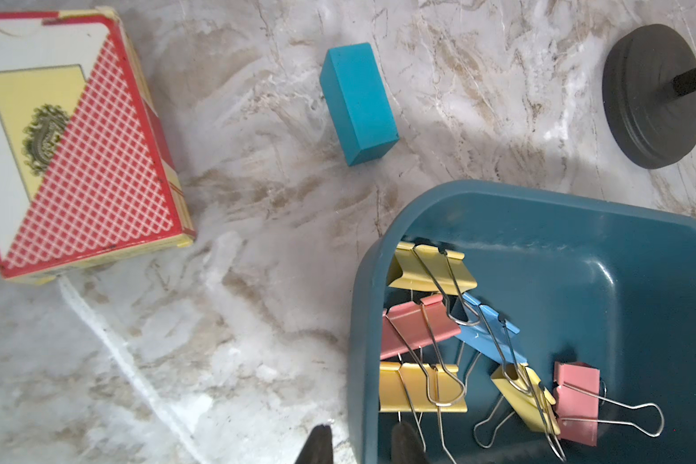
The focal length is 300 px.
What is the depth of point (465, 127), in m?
0.21
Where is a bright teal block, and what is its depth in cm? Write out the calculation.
Position in the image: (357, 103)
Opposite edges: (329, 112), (386, 93)
Size in the image = sqrt((386 - 329)^2 + (112 - 93)^2) = 60 px
Actual size: about 3.2 cm
Depth = focal length * actual size / size in the image = 300 * 3.2 / 60 = 16.0 cm
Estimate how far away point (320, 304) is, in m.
0.17
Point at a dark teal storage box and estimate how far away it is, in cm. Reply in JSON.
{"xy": [635, 316], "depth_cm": 22.9}
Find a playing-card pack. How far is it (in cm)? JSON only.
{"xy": [57, 144], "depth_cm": 12.0}
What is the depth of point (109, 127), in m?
0.12
